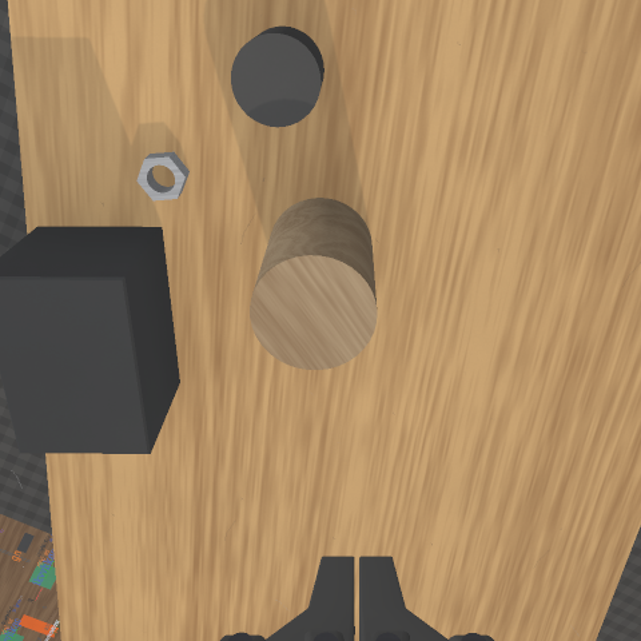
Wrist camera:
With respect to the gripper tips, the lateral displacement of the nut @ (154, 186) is 77 mm to the left.
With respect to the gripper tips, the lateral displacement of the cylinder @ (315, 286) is 13 mm to the left.
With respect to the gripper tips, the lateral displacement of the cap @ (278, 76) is 25 mm to the left.
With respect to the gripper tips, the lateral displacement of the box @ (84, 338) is 94 mm to the left.
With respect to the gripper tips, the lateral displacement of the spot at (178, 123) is 67 mm to the left.
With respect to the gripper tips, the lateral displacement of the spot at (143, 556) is 108 mm to the left.
